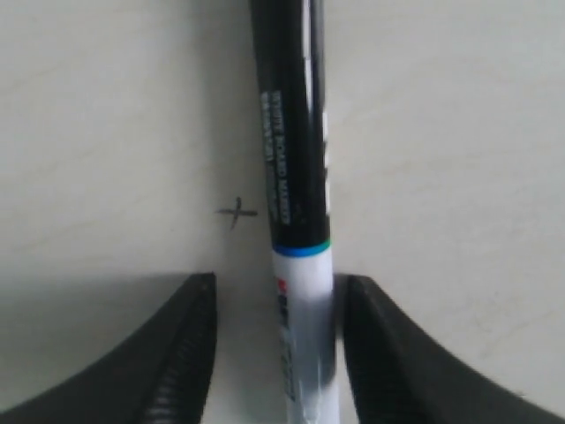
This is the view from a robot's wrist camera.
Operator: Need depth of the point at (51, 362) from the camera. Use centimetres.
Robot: That's 13.1 cm.
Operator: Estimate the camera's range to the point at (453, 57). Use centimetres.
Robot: Estimated at 10.0 cm.
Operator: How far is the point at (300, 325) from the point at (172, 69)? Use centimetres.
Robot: Around 6.8 cm.
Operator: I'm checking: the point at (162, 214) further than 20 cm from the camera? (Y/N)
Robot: N
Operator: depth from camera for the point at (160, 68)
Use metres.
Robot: The camera is 0.101 m from the point at (160, 68).
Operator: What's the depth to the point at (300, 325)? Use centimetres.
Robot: The camera is 10.6 cm from the point at (300, 325).
